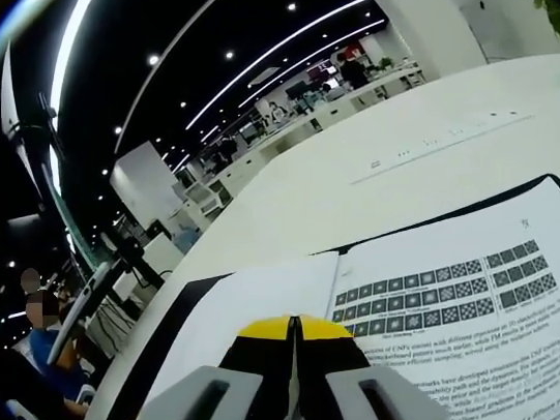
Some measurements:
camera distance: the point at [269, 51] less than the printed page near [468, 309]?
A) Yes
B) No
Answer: B
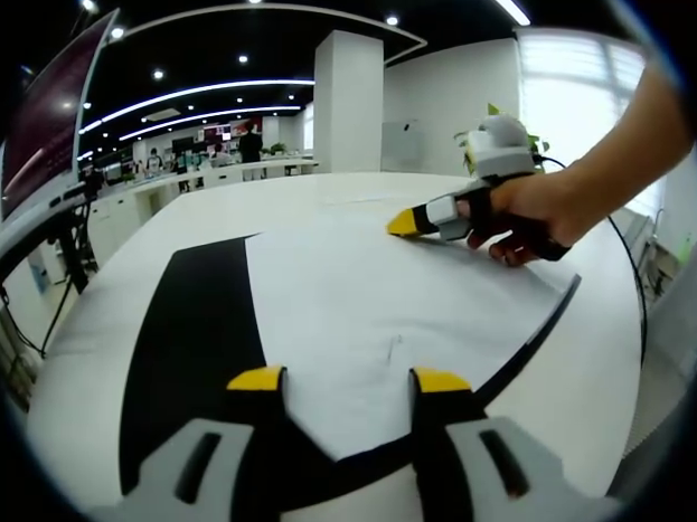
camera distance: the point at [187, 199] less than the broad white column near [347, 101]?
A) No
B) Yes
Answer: B
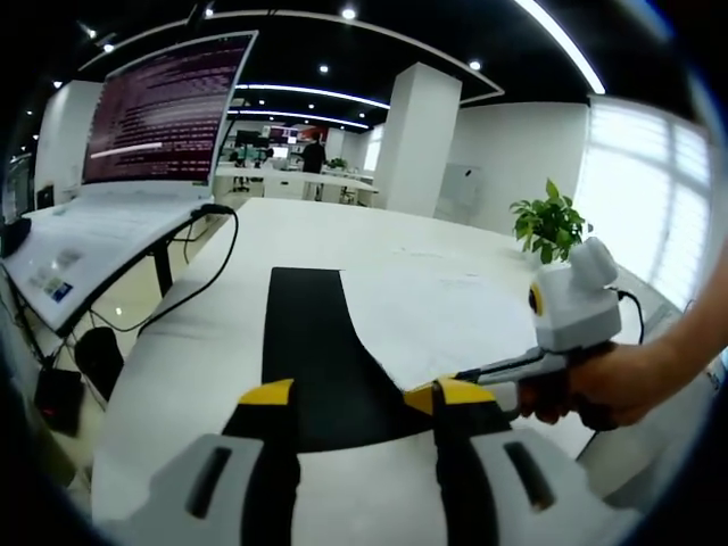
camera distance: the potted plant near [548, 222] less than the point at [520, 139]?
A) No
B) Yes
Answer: B
